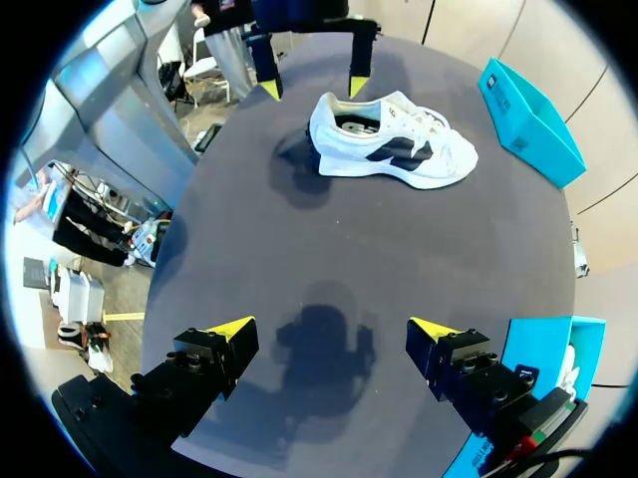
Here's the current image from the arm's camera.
Operator: Please report the distance between the lens and point [235, 97]. Measure in millimeters.
Robot: 1446 mm
Operator: Tell me: the dark table located at [300, 240] or point [183, 119], which is nearer the camera?
Robot: the dark table located at [300, 240]
Operator: Note to self: check how much farther point [285, 152] is from the camera than point [411, 140]. Measure in millimeters.
Robot: 91 mm
Operator: What depth would a depth sensor at the camera report for point [455, 280] (millimeters)?
Robot: 278 mm
Operator: Depth of point [490, 256] from the viewer (millimeters)?
Robot: 286 mm
